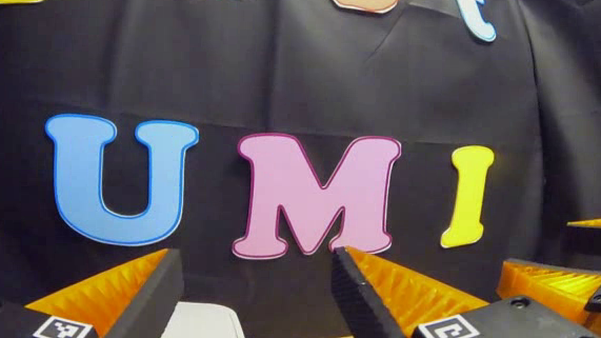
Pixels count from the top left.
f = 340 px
**Question:** Camera-to-point (506, 206) range?
(A) 1808 mm (B) 828 mm (C) 3947 mm (D) 379 mm
**Answer:** (B) 828 mm

**Question:** Of point (34, 217) and point (448, 183), which lies nearer to the camera?
(A) point (448, 183) (B) point (34, 217)
**Answer:** (B) point (34, 217)

**Question:** Distance of point (252, 215) relative to point (362, 82)?
(A) 866 mm (B) 406 mm
**Answer:** (B) 406 mm

**Question:** distance from camera to point (252, 215)?
(A) 696 mm (B) 357 mm (C) 183 mm
**Answer:** (A) 696 mm

**Question:** What's the range from the camera to point (98, 41)?
(A) 1996 mm (B) 1075 mm (C) 579 mm (D) 312 mm
**Answer:** (C) 579 mm

**Question:** Please report the distance between the lens and point (362, 82).
(A) 721 mm (B) 381 mm
**Answer:** (A) 721 mm

**Question:** How far does point (302, 56) sit from point (98, 41)?
(A) 458 mm (B) 906 mm (C) 117 mm (D) 231 mm
**Answer:** (A) 458 mm

